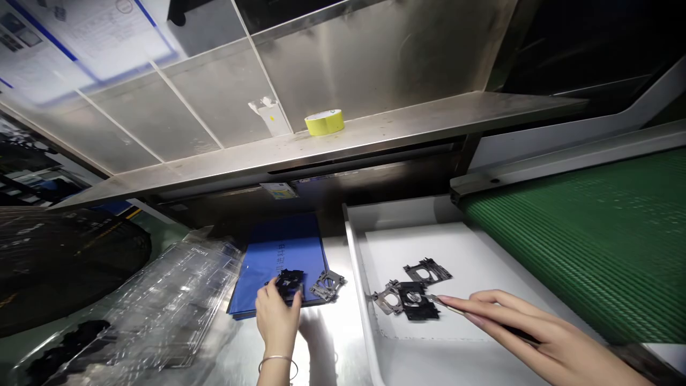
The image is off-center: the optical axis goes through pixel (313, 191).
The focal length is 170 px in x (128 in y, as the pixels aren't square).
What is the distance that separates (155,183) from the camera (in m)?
0.388

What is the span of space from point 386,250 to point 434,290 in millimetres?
143

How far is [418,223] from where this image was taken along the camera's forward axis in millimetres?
543

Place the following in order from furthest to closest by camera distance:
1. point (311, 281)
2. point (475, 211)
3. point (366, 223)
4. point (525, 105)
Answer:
point (366, 223) → point (311, 281) → point (475, 211) → point (525, 105)

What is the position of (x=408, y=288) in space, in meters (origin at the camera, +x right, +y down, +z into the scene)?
(0.215, 0.292, 0.380)

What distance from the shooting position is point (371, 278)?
0.428 metres

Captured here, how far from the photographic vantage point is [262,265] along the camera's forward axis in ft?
1.753

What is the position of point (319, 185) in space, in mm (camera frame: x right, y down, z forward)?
(22, -27, 639)

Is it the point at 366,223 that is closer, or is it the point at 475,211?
the point at 475,211

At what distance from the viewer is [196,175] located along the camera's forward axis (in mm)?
358

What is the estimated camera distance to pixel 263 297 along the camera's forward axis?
344 mm

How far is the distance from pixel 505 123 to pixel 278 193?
56.2 centimetres

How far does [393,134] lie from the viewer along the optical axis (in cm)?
28.2

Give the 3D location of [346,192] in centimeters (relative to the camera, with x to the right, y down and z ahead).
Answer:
(13.1, 0.8, 66.7)

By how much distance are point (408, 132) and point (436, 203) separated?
14.94 inches

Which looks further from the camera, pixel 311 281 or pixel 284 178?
pixel 284 178

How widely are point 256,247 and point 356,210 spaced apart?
0.400 m

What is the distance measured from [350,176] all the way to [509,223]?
0.404 m

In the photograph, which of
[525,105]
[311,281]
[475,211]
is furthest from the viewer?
[311,281]

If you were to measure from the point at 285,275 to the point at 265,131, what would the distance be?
1.716 ft

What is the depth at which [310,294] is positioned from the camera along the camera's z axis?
419mm

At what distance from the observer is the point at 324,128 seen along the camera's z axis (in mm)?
366
